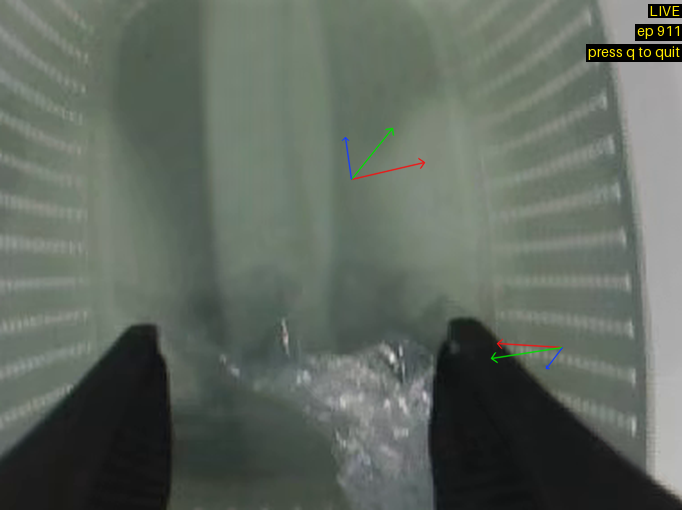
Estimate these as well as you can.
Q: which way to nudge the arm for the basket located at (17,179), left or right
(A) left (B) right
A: (A) left
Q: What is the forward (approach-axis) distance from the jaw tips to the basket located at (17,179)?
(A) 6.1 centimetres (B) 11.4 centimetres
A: (B) 11.4 centimetres
